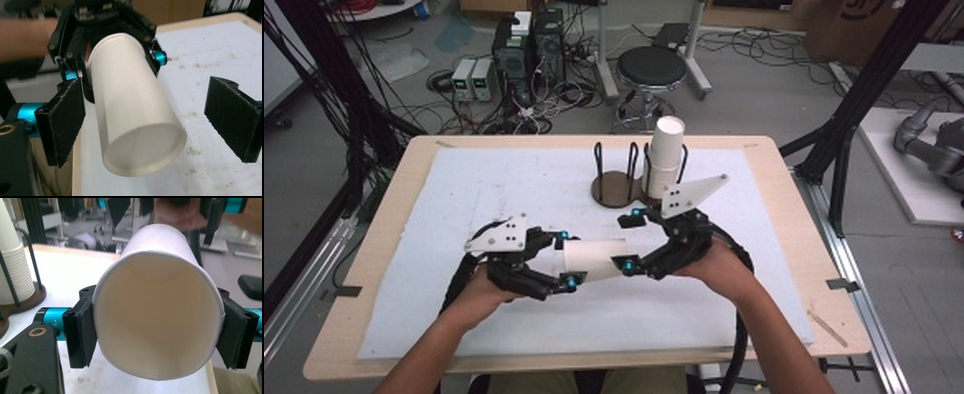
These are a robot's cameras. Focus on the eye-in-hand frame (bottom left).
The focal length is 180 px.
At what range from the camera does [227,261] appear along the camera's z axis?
2555mm

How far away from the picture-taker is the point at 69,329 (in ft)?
0.24

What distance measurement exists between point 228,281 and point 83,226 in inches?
104.25

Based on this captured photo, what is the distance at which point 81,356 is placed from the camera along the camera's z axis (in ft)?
0.26

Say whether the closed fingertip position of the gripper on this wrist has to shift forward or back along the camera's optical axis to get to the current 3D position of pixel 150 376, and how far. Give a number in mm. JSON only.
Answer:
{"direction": "back", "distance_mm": 19}

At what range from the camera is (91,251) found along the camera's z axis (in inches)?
23.93

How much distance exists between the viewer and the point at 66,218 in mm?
3356

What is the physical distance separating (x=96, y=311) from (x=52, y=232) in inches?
118.42

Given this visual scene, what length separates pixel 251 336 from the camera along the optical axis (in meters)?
0.07

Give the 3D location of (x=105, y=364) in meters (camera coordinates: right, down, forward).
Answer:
(-0.034, 0.094, 0.246)

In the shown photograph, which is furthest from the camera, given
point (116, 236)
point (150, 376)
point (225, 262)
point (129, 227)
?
point (129, 227)

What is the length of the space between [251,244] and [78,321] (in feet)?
12.79

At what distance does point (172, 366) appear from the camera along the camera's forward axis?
0.310 ft

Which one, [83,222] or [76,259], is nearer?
[76,259]

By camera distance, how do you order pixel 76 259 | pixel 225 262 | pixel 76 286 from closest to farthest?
pixel 76 286
pixel 76 259
pixel 225 262

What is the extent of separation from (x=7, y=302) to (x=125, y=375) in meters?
0.25

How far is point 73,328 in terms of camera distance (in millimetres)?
73

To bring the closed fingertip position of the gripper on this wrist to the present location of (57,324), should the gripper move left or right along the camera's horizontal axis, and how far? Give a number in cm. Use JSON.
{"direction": "left", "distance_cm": 4.6}

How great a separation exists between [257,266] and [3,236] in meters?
2.99

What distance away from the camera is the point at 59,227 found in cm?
265.1

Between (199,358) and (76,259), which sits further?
(76,259)

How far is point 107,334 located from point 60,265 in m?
0.46

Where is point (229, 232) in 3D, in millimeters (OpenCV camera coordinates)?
(1892, -1217, 3332)

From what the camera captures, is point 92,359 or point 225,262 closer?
point 92,359

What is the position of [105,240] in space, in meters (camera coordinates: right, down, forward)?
(-0.394, -0.849, 2.741)

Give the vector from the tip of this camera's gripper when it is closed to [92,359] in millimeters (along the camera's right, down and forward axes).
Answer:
(-66, 83, 137)

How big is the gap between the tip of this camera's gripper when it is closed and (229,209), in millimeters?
86
